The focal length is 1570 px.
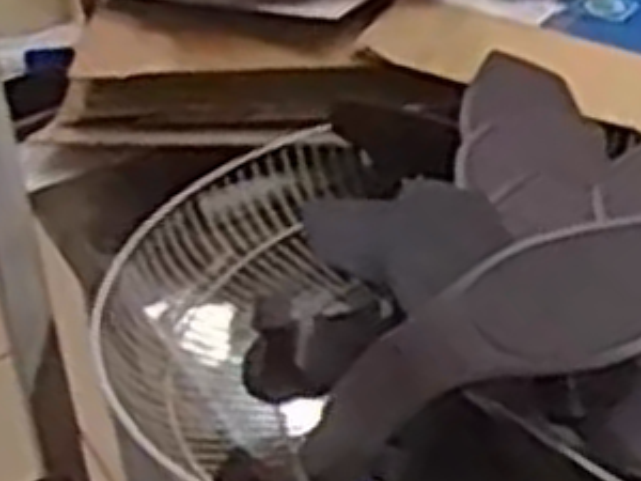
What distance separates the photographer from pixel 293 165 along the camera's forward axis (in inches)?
40.36

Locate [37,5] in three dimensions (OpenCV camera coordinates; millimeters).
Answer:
(-230, -193, 1314)

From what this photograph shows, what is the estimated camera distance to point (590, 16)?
100.7cm

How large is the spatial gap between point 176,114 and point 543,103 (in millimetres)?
262

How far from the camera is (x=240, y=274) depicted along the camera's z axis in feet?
3.12

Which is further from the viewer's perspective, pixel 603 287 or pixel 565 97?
pixel 565 97

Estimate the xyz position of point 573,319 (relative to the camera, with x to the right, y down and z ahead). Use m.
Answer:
(0.108, 0.034, 0.670)

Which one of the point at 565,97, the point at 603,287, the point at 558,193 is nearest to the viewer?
the point at 603,287

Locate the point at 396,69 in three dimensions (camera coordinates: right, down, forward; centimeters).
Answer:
(4.8, -11.0, 100.8)

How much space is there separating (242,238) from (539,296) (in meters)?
0.37

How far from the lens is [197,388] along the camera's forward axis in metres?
0.88

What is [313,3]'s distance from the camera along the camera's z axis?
1.04 meters

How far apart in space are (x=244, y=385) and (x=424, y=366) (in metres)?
0.20

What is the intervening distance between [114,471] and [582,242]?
4.262 feet

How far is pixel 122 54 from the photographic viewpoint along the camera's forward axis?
106.7cm

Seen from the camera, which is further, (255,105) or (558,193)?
(255,105)

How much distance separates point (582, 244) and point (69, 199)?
1.608 ft

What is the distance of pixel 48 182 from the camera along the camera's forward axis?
3.604 ft

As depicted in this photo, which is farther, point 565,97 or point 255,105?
point 255,105

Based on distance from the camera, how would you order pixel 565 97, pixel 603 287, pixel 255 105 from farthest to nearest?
pixel 255 105 > pixel 565 97 > pixel 603 287

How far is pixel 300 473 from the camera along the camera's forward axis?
0.70 metres

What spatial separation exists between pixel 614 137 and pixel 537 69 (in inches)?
2.63

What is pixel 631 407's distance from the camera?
0.70 m
